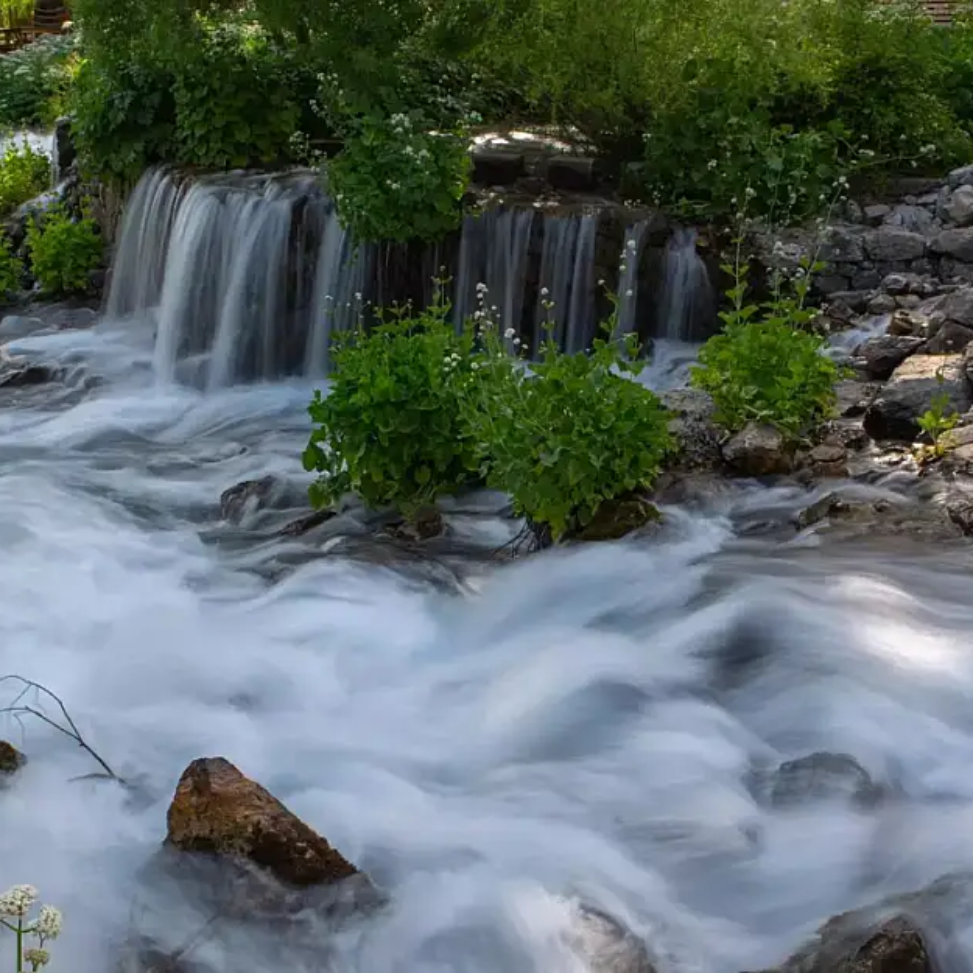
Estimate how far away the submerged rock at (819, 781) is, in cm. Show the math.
Edge pixels: (771, 788), (882, 789)
Physical size ≈ 37.0 cm
Apparent size = √((882 − 771)² + (789 − 788)²) = 111 px
Focal length ≈ 1470 px
Distance = focal length × physical size / apparent size = 1470 × 37.0 / 111 = 490.0 cm
